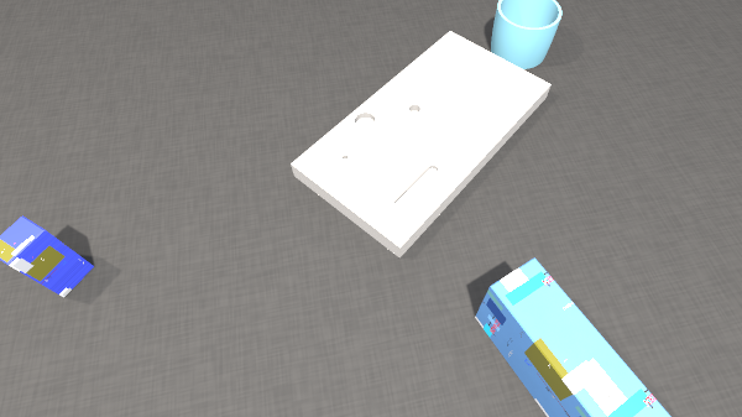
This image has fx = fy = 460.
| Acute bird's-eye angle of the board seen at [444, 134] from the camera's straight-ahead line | 46 deg |
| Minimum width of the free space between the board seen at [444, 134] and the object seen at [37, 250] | 16.3 cm |
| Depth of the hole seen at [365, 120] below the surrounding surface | 0.6 cm |
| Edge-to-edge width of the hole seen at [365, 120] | 1.8 cm |
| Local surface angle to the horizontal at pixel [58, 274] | 90 deg |
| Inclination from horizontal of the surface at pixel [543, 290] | 0 deg |
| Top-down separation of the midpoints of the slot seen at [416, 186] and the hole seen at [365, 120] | 8.1 cm |
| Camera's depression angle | 59 deg |
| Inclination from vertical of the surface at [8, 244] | 90 deg |
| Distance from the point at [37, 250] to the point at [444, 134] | 30.3 cm |
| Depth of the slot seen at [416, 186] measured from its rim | 0.3 cm |
